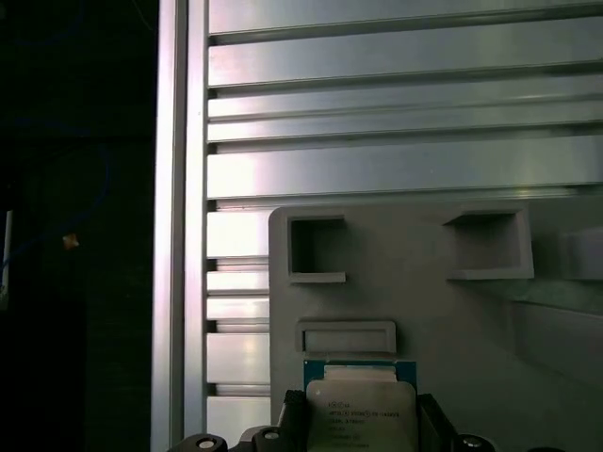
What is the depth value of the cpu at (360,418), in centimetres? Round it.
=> About 14 centimetres.
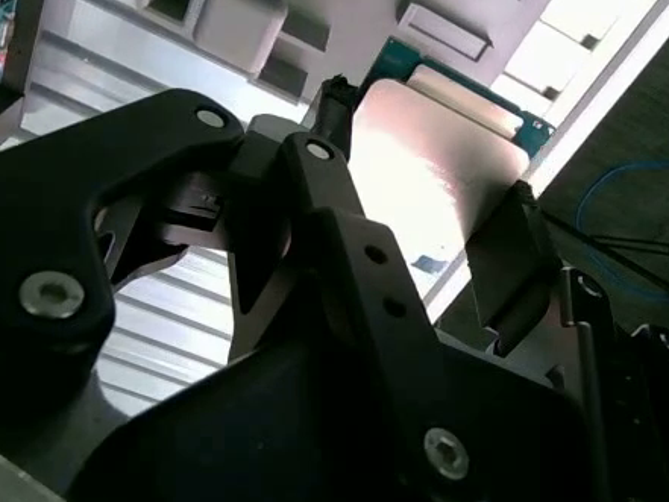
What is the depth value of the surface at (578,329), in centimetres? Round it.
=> About 10 centimetres.
